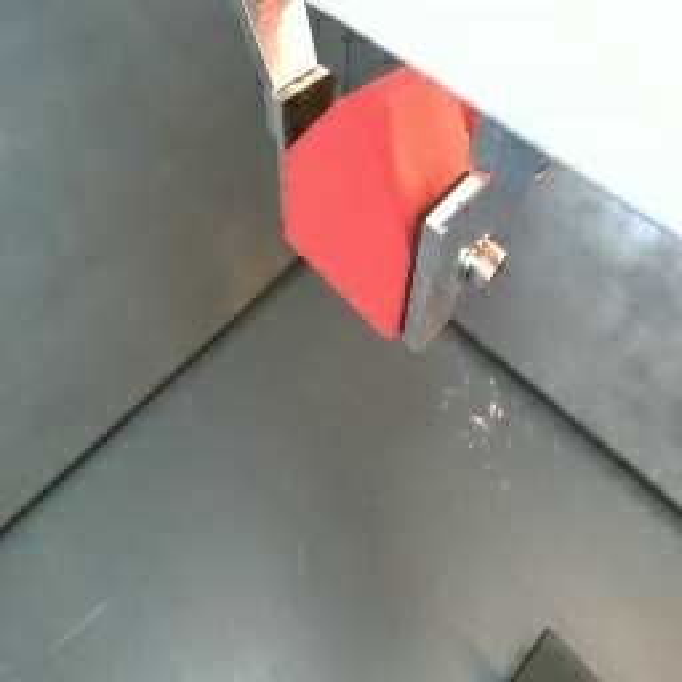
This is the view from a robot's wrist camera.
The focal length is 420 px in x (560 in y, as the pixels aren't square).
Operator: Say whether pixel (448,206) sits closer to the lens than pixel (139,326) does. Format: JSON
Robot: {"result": true}
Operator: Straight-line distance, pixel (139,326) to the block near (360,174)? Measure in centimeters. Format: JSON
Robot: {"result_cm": 21.3}
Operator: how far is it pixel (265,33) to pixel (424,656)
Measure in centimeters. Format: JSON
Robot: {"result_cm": 23.3}
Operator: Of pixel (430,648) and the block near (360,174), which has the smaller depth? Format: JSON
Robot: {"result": "block near (360,174)"}
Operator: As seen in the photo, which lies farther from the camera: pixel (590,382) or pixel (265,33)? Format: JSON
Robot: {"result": "pixel (590,382)"}
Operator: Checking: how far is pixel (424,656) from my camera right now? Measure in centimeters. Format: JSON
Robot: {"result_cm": 22.4}
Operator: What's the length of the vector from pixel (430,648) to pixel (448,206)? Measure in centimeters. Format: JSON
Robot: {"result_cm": 19.2}
